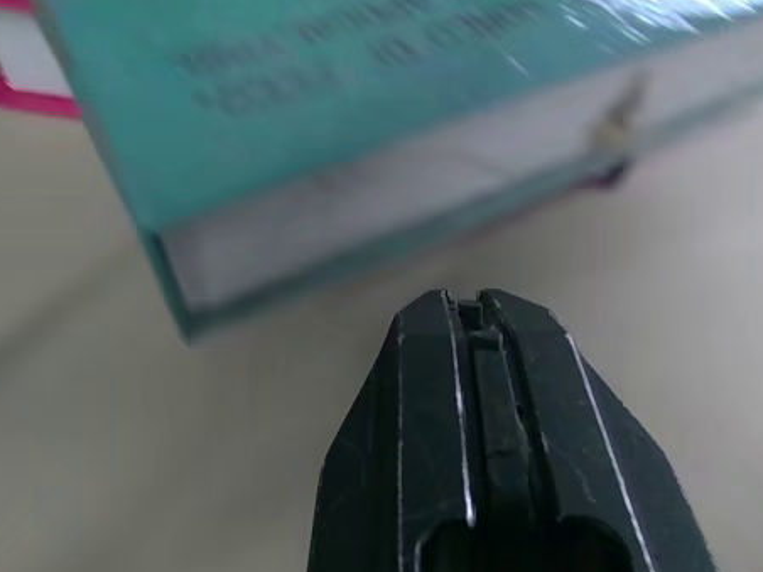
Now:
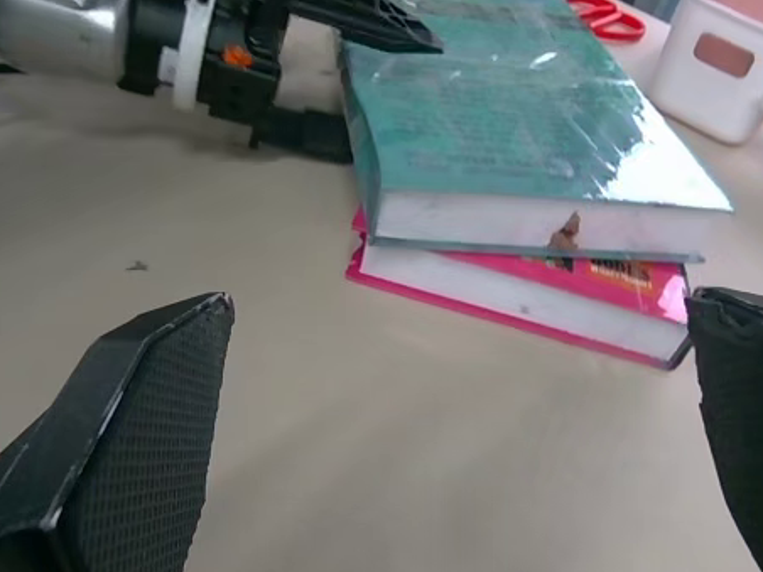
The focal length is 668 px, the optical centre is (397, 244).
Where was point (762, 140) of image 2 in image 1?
out of view
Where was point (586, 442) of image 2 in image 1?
hidden
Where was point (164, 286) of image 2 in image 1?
out of view
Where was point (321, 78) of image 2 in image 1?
out of view
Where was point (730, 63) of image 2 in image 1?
out of view
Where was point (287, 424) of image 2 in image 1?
out of view
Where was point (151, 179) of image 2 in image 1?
out of view
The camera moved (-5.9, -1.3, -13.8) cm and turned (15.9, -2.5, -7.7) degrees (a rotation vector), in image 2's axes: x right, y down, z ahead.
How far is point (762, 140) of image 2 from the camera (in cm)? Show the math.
In image 1: out of view, so can't triangulate
Depth by eye ≈ 46.1 cm
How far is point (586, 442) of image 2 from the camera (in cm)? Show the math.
In image 1: hidden, so can't triangulate
Depth by eye ≈ 23.8 cm
